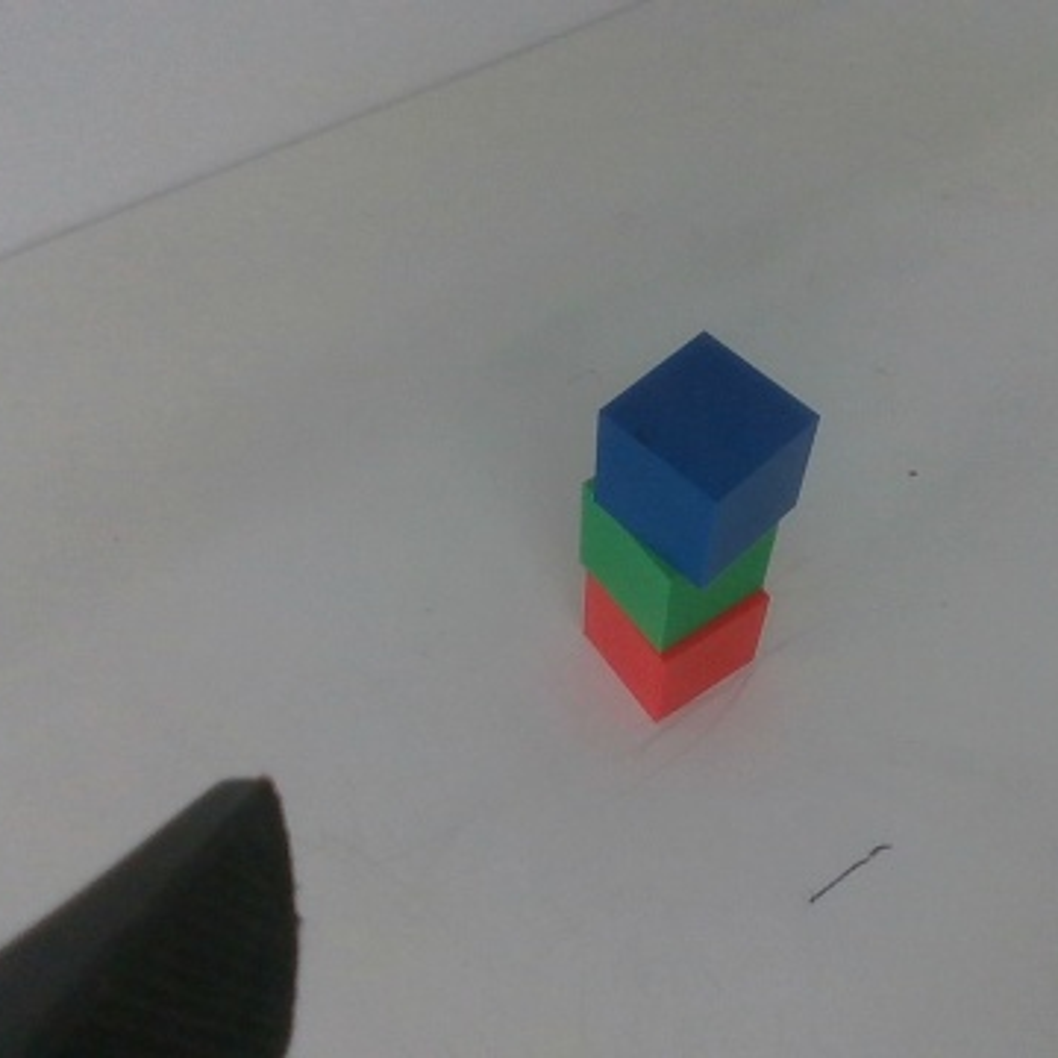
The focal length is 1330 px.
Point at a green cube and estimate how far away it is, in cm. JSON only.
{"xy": [656, 598], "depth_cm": 45.9}
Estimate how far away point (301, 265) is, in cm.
66.2
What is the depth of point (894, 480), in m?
0.602
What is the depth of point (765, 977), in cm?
47.4
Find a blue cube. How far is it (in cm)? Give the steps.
Position in the image: (703, 430)
Endpoints: (628, 527), (774, 382)
Size in the image = √((774 − 628)² + (527 − 382)²) = 206 px
True size ≈ 6.9 cm
Depth = focal length × true size ÷ size in the image = 1330 × 6.9 ÷ 206 = 44.5 cm
